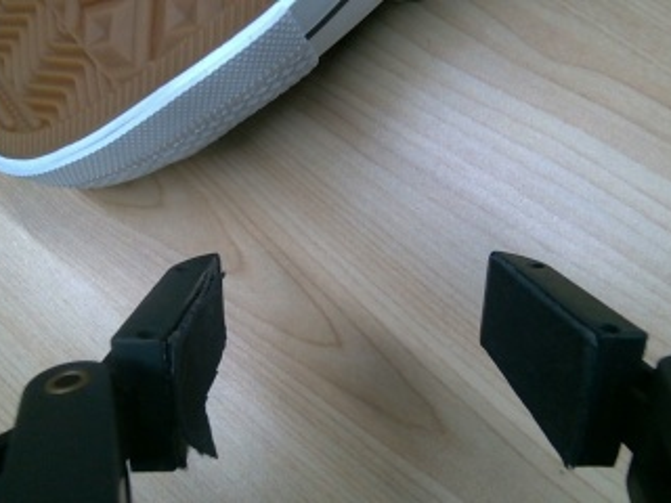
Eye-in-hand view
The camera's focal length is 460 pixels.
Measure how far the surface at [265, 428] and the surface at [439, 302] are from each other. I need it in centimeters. About 6.6 centimeters, straight-line.
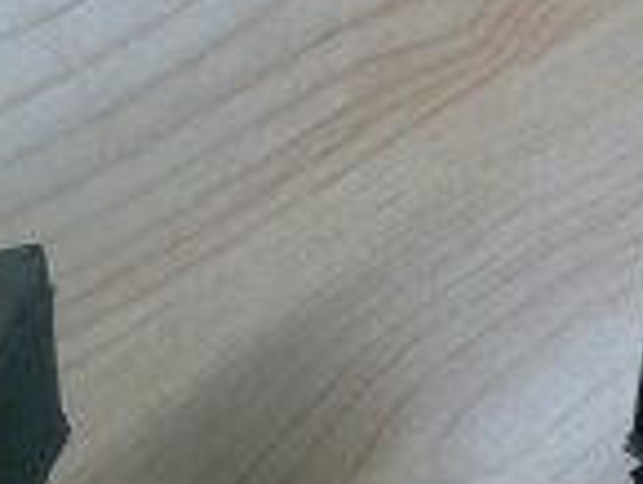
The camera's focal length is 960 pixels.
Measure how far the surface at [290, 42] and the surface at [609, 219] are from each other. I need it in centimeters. About 5.8 centimeters, straight-line.
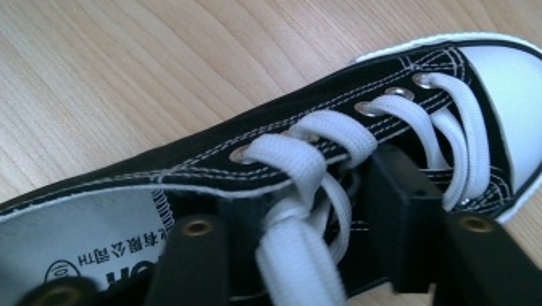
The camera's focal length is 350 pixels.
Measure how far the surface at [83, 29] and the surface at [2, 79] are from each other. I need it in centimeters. About 3.9 centimeters, straight-line.
